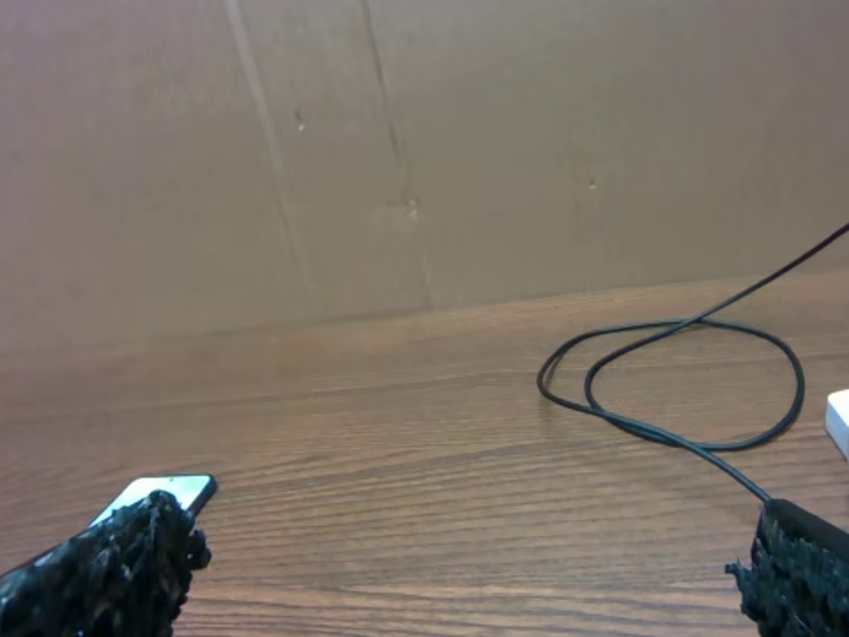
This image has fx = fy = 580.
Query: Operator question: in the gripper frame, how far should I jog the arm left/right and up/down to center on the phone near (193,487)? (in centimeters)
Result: 21.0 to the left, 21.5 down
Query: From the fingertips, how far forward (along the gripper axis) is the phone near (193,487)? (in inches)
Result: 10.0
